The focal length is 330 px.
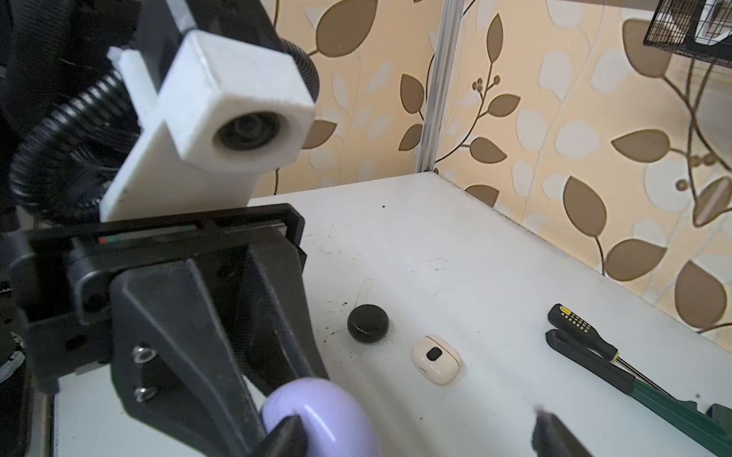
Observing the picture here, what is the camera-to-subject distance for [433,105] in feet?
2.79

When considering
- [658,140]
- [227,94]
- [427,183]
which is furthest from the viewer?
[427,183]

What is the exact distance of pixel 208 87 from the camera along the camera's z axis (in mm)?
90

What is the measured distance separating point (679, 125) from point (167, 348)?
2.151 ft

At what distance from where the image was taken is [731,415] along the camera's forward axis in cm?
30.0

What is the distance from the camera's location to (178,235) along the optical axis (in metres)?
0.14

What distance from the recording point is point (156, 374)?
13.4cm

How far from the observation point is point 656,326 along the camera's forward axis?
0.44 m

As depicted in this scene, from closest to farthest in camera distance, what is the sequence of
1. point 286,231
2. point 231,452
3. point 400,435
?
point 231,452 → point 286,231 → point 400,435

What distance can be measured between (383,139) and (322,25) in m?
0.26

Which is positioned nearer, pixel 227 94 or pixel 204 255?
pixel 227 94

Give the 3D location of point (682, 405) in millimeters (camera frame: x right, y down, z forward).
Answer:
(349, 184, 311)

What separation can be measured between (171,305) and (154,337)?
0.39 inches

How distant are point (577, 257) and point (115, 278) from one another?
701mm

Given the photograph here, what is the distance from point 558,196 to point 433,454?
533 millimetres

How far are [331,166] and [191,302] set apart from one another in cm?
68.9

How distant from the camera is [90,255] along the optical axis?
12.4cm

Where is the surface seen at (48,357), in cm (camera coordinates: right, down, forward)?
(-10.6, 4.2, 13.2)

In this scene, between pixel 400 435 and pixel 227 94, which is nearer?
pixel 227 94

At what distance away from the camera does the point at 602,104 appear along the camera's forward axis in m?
0.53

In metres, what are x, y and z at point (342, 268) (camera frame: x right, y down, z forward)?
(-0.030, 0.056, 0.505)

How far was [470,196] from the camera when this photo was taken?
771mm

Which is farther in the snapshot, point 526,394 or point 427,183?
point 427,183
